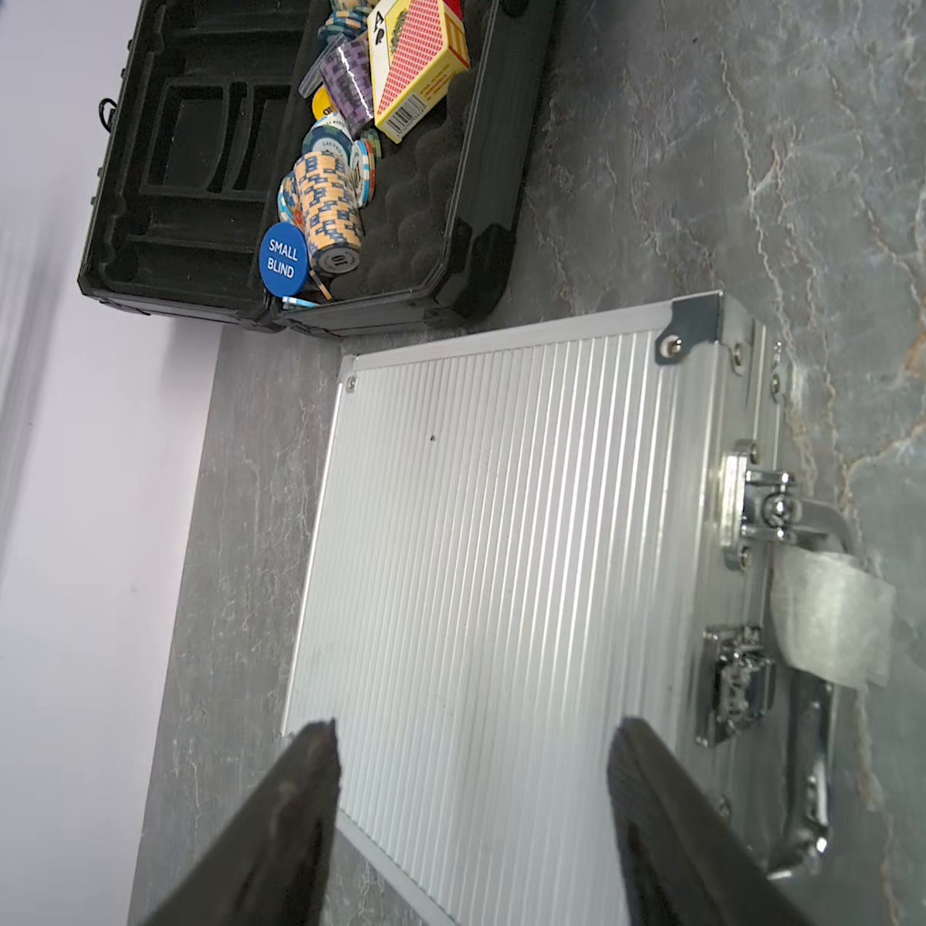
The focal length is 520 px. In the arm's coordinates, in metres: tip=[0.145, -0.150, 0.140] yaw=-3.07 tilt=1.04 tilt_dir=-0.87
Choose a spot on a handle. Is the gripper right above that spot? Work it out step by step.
Handle: pixel (809, 769)
Spot straight below the gripper: (660, 707)
Gap right in the image ≈ 0.022 m
Gap up in the image ≈ -0.020 m
Image right, in the arm's axes = (cos(yaw), sin(yaw)) = (cos(-3.07), sin(-3.07)) = (-0.997, -0.072)
Image up, in the arm's axes = (-sin(yaw), cos(yaw)) = (0.072, -0.997)
Move = gap right × image right + gap up × image up = 0.022 × (-0.997, -0.072) + (-0.020) × (0.072, -0.997) = (-0.023, 0.018) m
New position = tip + move = (0.145, -0.150) + (-0.023, 0.018) = (0.122, -0.132) m
Distance to move = √((-0.023)² + 0.018²) = 0.029 m
Lined up (within 0.02 m)? 0.029 ≥ 0.02, so no
